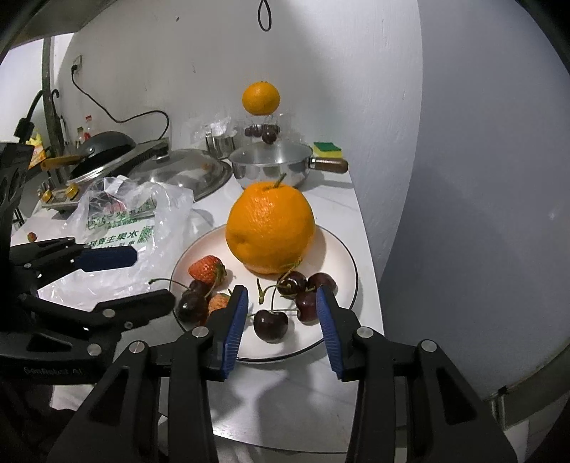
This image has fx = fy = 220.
- In a top-to-bottom list of what's in the photo, would the steel saucepan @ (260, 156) be placed after the cherry @ (270, 325)?
= no
- If someone assumed the large orange @ (270, 229) was exactly as large as the cherry @ (270, 325), would they overestimate or underestimate the size of the large orange @ (270, 229)?
= underestimate
- In the sentence 'the small orange @ (260, 100) is ___ than the cherry @ (270, 325)', which word makes the sentence false, bigger or smaller?
= smaller
- In pixel coordinates with the origin at the top-left and y increasing downward, which has the larger y value: the small orange @ (260, 100) or the cherry @ (270, 325)?
= the cherry
- For the steel saucepan and the large orange @ (270, 229) to be equally far from the camera by moving only the large orange @ (270, 229), should the large orange @ (270, 229) go away from the camera or toward the camera?
= away from the camera
